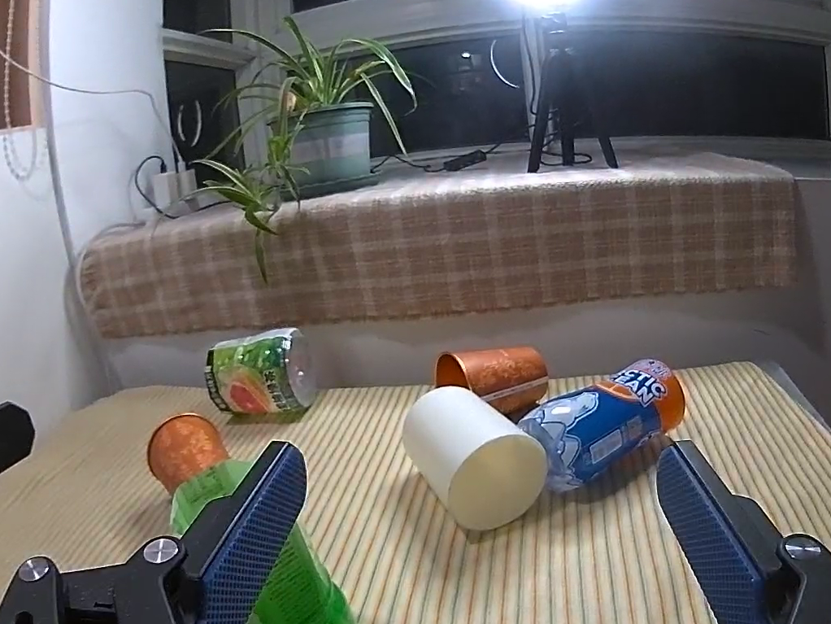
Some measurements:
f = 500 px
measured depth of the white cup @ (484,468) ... 29.4 cm.
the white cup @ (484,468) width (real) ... 6.6 cm.
